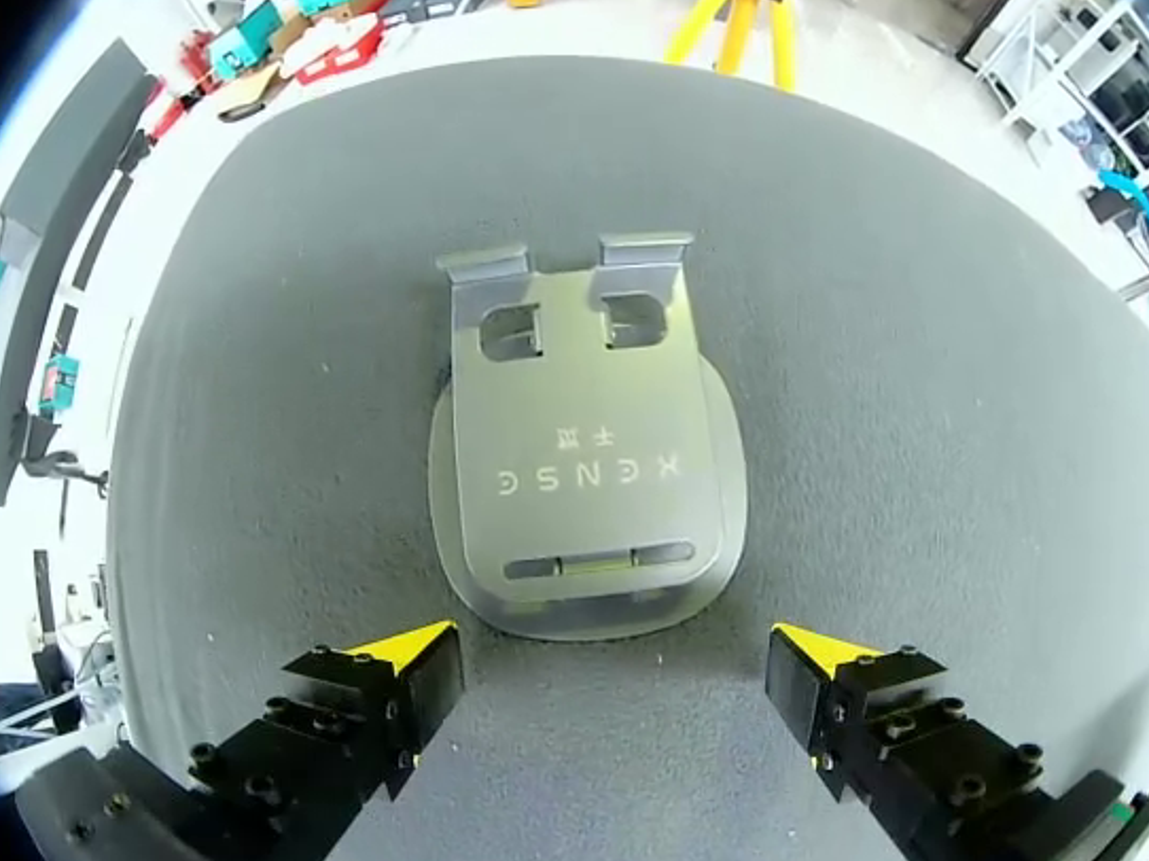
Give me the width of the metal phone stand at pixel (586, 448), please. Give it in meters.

0.084

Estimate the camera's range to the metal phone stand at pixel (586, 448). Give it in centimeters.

9.8

